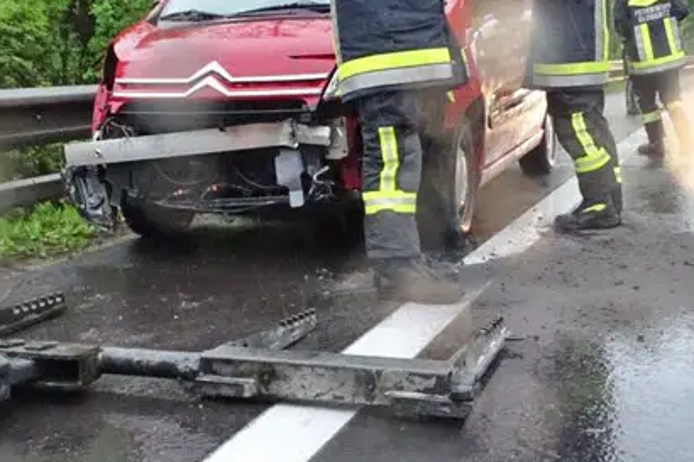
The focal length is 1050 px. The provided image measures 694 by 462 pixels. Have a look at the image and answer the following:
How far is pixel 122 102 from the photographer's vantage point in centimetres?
554

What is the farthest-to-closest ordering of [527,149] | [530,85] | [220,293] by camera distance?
[527,149] → [530,85] → [220,293]

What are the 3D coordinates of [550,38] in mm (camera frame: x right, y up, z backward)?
(1277, 1213, -6644)

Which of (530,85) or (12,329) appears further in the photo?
(530,85)

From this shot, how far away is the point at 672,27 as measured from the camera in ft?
32.0

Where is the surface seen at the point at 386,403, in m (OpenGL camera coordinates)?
(0.12, -0.54, -3.36)

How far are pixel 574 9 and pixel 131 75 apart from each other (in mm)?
2814

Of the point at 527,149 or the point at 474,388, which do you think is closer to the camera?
the point at 474,388

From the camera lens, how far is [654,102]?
10331 mm

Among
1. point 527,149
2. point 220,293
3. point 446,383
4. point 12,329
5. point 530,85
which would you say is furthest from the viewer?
point 527,149

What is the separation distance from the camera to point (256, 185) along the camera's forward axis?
544 cm

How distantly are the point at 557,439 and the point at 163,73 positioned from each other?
3.11 meters

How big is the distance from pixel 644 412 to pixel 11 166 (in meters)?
5.63

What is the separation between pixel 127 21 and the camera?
10.1m

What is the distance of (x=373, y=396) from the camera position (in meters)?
3.37

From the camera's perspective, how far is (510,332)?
441cm

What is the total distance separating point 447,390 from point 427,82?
70.8 inches

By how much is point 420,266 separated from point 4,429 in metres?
2.00

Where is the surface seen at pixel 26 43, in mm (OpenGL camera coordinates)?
(-2916, 1708, -9317)

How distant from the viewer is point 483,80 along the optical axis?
247 inches

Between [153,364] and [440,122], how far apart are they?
2.46 m

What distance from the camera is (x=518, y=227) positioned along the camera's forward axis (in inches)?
270

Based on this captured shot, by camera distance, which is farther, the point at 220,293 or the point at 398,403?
the point at 220,293
